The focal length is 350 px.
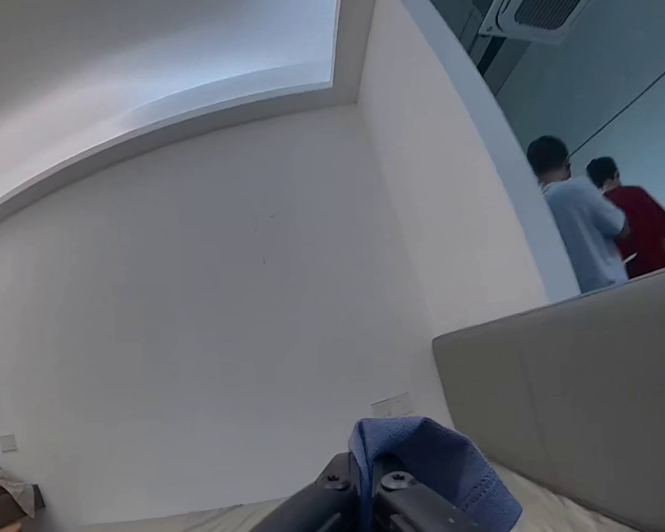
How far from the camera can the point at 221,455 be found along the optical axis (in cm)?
132.3

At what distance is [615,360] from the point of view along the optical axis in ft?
1.41

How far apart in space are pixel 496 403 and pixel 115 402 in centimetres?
162.8

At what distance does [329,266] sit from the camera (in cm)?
157.7

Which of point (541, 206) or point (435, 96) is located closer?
point (541, 206)

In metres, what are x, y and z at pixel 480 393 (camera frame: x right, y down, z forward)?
(0.481, 0.413, 1.006)

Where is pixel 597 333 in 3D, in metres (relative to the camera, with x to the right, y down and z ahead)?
(0.456, 0.106, 0.472)

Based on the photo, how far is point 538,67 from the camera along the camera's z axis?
486.4 centimetres

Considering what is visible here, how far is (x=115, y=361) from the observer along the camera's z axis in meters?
1.42

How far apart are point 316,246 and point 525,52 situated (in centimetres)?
618.1

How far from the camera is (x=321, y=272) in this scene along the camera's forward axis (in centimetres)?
156.9

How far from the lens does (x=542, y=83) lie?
16.108 feet

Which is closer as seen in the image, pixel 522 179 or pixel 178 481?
pixel 522 179

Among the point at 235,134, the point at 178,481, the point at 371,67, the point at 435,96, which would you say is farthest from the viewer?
the point at 235,134

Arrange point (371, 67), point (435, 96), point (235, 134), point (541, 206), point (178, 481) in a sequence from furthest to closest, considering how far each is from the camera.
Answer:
1. point (235, 134)
2. point (371, 67)
3. point (178, 481)
4. point (435, 96)
5. point (541, 206)

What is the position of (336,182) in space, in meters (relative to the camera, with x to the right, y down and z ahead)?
(0.015, -0.419, 1.705)

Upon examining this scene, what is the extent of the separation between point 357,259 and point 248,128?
958 mm

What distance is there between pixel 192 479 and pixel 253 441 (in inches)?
14.02

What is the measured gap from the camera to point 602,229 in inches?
41.39

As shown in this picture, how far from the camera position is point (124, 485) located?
1250 mm

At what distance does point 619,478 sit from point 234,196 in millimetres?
1791

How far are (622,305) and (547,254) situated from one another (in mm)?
343

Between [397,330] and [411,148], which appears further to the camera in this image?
[397,330]
